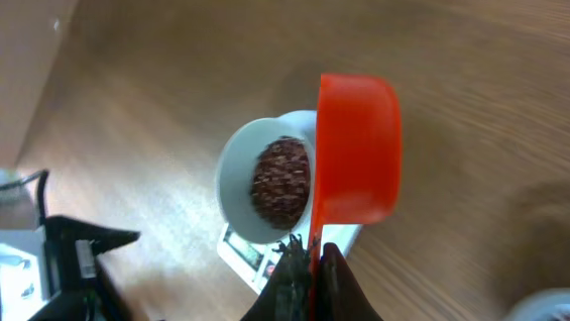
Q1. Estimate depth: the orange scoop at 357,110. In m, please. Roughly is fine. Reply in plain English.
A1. Looks like 0.10 m.

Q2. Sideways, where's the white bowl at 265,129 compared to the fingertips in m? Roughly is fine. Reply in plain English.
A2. For the white bowl at 265,129: 0.06 m left.

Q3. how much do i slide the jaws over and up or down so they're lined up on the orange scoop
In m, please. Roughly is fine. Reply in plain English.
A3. 0.01 m right and 0.04 m up in the tool frame.

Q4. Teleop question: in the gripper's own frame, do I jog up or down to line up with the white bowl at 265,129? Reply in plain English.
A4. For pointing at the white bowl at 265,129, the required vertical shift in the gripper's frame is down.

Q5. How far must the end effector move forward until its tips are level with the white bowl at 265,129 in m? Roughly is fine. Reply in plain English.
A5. Roughly 0.24 m ahead of the tips.

